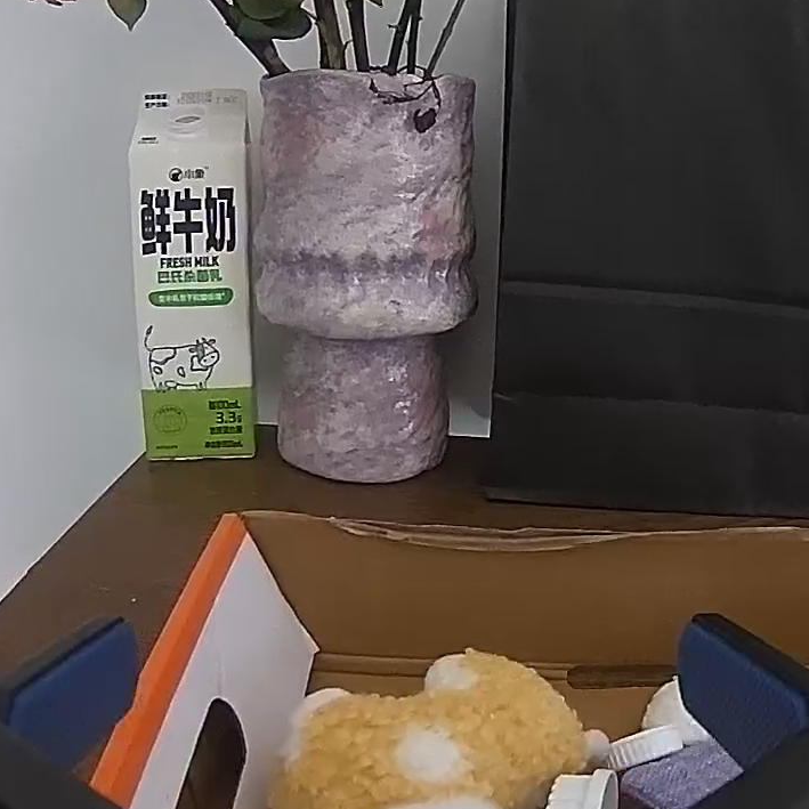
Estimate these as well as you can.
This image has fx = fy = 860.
Determine the length of the milk carton at 191,264. Round it.
Answer: 23 centimetres
Let me know whether the milk carton at 191,264 exceeds 4 centimetres in width.
Answer: yep
the milk carton at 191,264 or the yellow plush toy at 488,733 nearer to camera
Answer: the yellow plush toy
Guess how far the black paper bag at 717,237 is from the lens. Round it.
Answer: 45 centimetres
